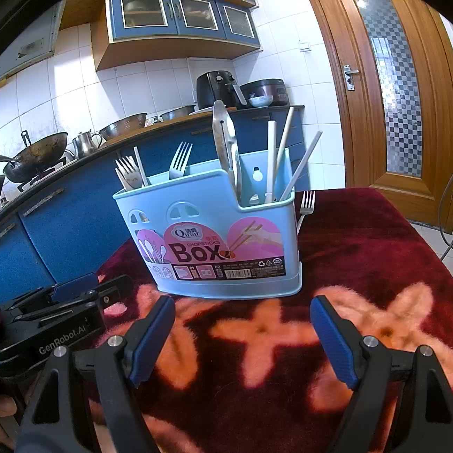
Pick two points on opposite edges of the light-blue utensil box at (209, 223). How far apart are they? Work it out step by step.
True size ≈ 15.7 cm
Edge pixels: (198, 163), (223, 298)
Size in the image = √((223 - 198)² + (298 - 163)²) = 137 px
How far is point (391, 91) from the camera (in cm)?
80.6
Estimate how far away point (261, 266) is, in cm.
20.9
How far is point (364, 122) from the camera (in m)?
1.05
